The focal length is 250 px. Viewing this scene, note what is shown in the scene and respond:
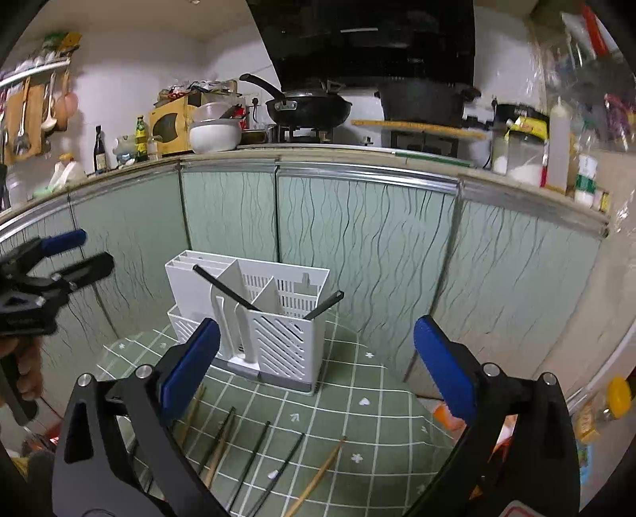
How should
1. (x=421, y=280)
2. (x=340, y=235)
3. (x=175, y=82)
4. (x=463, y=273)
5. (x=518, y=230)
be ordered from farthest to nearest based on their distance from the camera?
(x=175, y=82), (x=340, y=235), (x=421, y=280), (x=463, y=273), (x=518, y=230)

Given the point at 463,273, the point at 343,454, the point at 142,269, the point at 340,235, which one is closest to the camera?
the point at 343,454

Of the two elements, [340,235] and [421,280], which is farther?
[340,235]

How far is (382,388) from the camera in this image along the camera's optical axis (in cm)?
34.7

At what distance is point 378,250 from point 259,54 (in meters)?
1.316

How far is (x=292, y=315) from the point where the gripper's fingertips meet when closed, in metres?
0.241

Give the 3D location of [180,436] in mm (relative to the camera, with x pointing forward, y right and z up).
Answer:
(237, -195, -262)

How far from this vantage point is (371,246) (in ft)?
1.895

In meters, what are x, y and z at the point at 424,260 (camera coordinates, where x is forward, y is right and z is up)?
(0.527, 0.252, -0.015)

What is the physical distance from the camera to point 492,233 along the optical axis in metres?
0.417

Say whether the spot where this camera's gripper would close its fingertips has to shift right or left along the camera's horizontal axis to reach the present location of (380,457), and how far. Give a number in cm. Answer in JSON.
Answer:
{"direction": "right", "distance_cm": 8.6}

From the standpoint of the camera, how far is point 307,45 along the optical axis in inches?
30.37

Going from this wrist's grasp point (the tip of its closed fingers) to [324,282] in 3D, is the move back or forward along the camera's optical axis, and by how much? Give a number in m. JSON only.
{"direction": "forward", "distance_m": 0.183}

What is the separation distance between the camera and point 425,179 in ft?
1.512

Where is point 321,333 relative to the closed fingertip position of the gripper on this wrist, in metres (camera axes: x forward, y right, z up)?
(0.184, 0.007, -0.069)

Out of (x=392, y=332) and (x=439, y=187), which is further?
(x=392, y=332)

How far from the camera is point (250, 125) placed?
1233mm

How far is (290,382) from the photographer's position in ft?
1.076

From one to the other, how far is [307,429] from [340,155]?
0.540m

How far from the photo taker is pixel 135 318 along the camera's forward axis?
72.0 centimetres

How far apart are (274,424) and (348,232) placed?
44.9cm

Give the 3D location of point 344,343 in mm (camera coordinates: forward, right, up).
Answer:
(443, 56, -171)

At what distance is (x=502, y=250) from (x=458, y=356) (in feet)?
1.617

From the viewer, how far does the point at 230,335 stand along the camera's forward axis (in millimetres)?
310

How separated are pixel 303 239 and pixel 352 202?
0.176 m

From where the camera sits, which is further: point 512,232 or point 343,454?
point 512,232

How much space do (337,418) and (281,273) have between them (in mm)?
234
